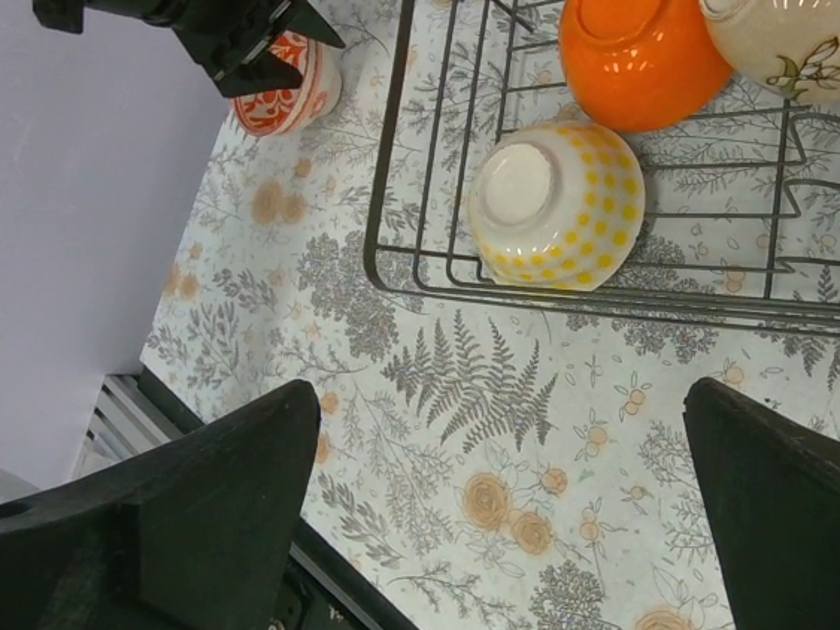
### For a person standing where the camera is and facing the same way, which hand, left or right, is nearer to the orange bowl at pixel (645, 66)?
right

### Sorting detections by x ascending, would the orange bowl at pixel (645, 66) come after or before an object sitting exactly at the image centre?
after

